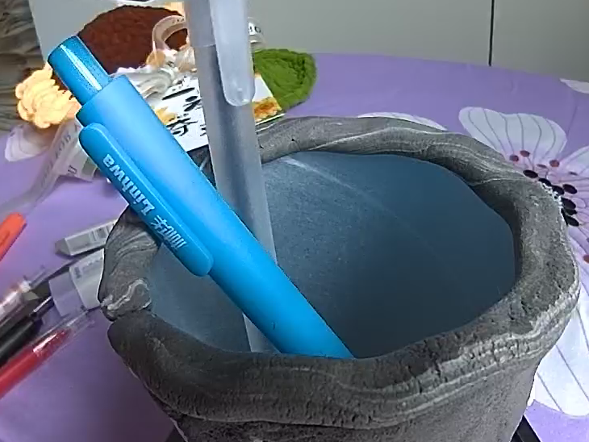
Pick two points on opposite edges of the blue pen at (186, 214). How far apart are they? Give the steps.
Real size ≈ 1.2 cm
Opposite edges: (157, 238), (217, 190)
Apparent size = √((217 - 157)² + (238 - 190)²) = 77 px
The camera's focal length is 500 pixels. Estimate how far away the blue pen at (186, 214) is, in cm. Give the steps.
Distance = focal length × real size / apparent size = 500 × 1.2 / 77 = 7.8 cm
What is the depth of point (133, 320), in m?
0.06
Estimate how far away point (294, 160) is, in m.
0.10
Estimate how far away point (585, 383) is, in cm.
16.5
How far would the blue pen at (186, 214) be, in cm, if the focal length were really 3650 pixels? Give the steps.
Distance = focal length × real size / apparent size = 3650 × 1.2 / 77 = 56.9 cm
